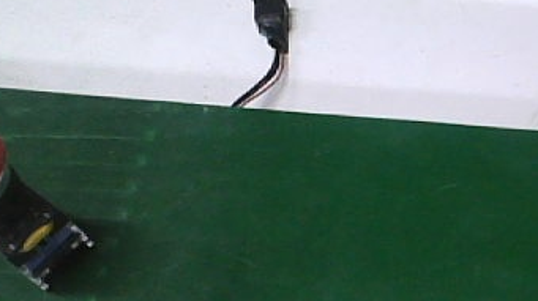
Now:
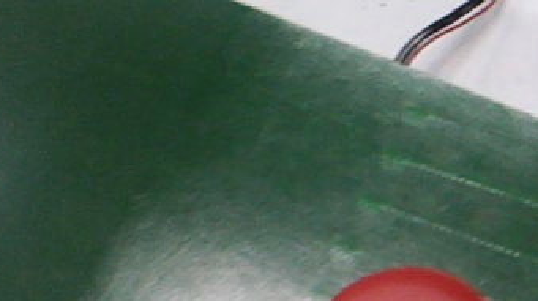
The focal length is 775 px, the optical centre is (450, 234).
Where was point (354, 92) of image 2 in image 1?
[196, 128]
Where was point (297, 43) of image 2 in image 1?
[153, 110]
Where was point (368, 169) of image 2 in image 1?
[216, 166]
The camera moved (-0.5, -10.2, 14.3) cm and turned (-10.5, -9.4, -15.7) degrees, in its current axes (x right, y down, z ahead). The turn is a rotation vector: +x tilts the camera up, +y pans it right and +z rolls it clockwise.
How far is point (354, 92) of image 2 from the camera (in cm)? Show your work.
In image 1: (196, 128)
Lens distortion: small
Without the rotation = (196, 128) rotated by (10.5, 9.4, 15.7) degrees = (378, -64)
Disparity in y = -64 - 92 = -156 px
Pixels from centre = -64 - 234 = -298 px
Depth = (focal length × move down - pixels from centre × move ahead) / disparity = (775 × (-10.2) - (-298) × 14.3) / (-156) = (-7905 - (-4261.4)) / (-156) = -3643.6 / (-156) = 23.4 cm
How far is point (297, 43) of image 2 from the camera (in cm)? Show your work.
In image 1: (153, 110)
Lens distortion: small
Without the rotation = (153, 110) rotated by (10.5, 9.4, 15.7) degrees = (342, -92)
Disparity in y = -92 - 43 = -135 px
Pixels from centre = -92 - 234 = -326 px
Depth = (focal length × move down - pixels from centre × move ahead) / disparity = (775 × (-10.2) - (-326) × 14.3) / (-135) = (-7905 - (-4661.8)) / (-135) = -3243.2 / (-135) = 24.0 cm
